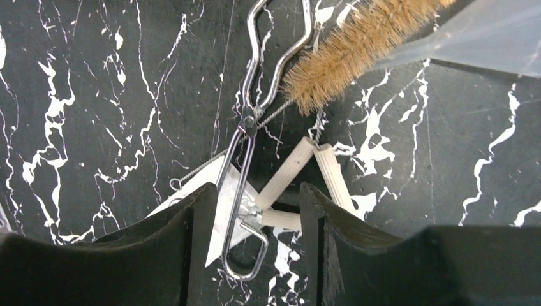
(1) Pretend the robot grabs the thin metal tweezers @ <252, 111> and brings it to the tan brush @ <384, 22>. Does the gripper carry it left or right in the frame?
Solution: Right
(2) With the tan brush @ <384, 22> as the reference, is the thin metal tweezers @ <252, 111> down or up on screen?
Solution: Down
